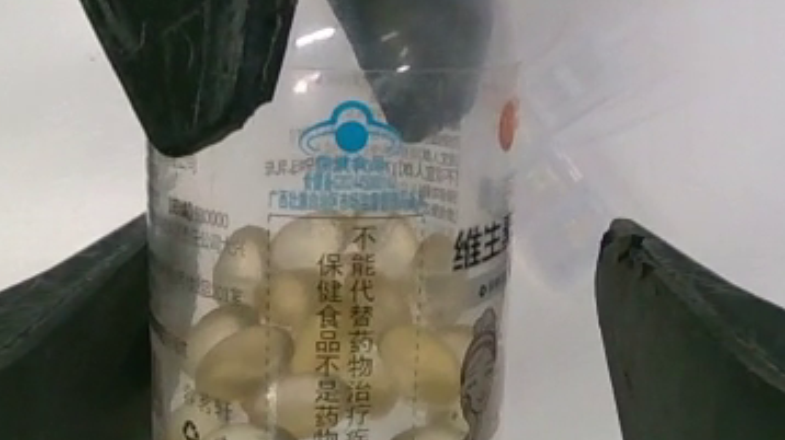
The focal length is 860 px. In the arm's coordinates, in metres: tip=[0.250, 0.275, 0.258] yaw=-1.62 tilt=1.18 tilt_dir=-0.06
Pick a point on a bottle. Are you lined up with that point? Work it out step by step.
Bottle: pixel (332, 241)
Where the gripper would land, going straight down: (390, 233)
Gap right in the picture: about -0.007 m
Gap up in the picture: about -0.010 m
Picture right, in the arm's axes = (cos(yaw), sin(yaw)) = (cos(-1.62), sin(-1.62)) = (-0.049, -0.999)
Picture up, in the arm's axes = (-sin(yaw), cos(yaw)) = (0.999, -0.049)
Move = gap right * picture right + gap up * picture up = -0.007 * (-0.049, -0.999) + (-0.010) * (0.999, -0.049) = (-0.010, 0.007) m
Target = tip + move = (0.250, 0.275) + (-0.010, 0.007) = (0.240, 0.282) m
Length of the move = sqrt((-0.010)^2 + 0.007^2) = 0.012 m
Lined up (within 0.02 m)? 0.012 < 0.02, so yes
